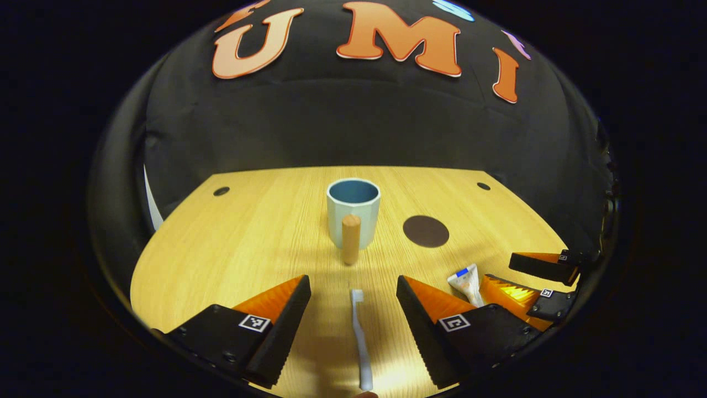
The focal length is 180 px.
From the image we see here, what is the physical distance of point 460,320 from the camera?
63 millimetres

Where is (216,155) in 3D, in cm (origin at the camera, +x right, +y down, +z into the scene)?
(-45.3, -19.0, 42.5)

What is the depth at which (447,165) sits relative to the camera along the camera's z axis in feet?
1.782

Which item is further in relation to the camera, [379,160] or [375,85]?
[379,160]

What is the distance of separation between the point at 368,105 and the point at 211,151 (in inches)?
20.40

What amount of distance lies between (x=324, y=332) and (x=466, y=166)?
27.06 inches

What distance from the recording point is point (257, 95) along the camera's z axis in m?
0.329

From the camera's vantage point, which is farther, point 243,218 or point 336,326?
point 243,218

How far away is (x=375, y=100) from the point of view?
38.5 cm

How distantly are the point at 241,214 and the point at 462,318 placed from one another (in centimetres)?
40.8

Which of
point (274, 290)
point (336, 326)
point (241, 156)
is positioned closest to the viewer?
point (274, 290)

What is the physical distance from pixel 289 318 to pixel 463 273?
236 mm

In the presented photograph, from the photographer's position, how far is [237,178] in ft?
1.526

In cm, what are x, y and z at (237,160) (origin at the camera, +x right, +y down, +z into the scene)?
(-36.8, -16.3, 45.3)

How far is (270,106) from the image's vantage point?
1.184ft

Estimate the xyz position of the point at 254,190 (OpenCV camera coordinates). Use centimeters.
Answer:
(-26.1, -4.5, 40.7)

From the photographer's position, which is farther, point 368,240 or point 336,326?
point 368,240

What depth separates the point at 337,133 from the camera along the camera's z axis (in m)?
0.442

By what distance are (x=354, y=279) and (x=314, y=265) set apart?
66mm

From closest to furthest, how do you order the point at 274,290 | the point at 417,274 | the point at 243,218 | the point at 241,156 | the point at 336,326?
the point at 274,290 → the point at 336,326 → the point at 417,274 → the point at 243,218 → the point at 241,156

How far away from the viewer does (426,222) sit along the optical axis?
1.088 ft

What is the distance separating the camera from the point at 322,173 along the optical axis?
0.489 metres

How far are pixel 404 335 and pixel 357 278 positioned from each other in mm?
116
